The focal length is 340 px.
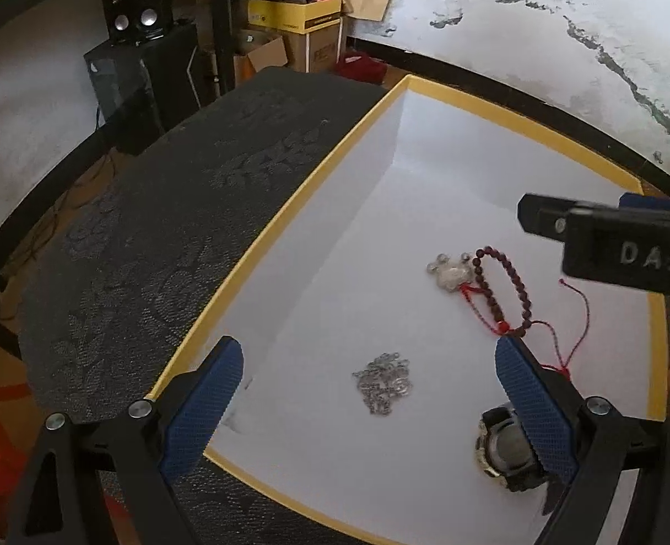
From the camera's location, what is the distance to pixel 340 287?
267mm

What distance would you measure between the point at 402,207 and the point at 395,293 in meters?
0.094

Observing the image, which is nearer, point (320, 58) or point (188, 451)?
point (188, 451)

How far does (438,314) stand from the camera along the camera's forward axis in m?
0.257

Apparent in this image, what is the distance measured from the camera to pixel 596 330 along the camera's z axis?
0.242 m

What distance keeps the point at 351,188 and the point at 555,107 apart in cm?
151.9

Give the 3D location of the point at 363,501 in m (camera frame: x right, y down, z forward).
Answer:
(0.015, 0.150, 0.184)

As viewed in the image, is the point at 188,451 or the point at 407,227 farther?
the point at 407,227

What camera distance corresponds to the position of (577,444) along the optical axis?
5.6 cm

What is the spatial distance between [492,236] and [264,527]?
1.016ft

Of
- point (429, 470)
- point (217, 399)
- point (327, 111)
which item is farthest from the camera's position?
point (327, 111)

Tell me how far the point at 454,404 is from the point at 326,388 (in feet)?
0.302

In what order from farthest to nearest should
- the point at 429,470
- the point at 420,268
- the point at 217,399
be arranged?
the point at 420,268, the point at 429,470, the point at 217,399

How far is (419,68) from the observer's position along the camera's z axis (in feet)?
4.517

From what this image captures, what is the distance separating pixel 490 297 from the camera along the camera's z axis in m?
0.261

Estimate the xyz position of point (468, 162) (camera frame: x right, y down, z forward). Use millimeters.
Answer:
(128, -105, 296)

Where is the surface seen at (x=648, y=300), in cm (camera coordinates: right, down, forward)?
(35.2, 4.2, 26.0)

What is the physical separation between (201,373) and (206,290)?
187 mm

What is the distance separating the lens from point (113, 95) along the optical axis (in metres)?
0.798

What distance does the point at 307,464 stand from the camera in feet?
0.644

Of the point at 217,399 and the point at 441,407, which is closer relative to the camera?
the point at 217,399

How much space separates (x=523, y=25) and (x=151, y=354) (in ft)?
5.296

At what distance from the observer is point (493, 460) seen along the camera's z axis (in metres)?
0.179
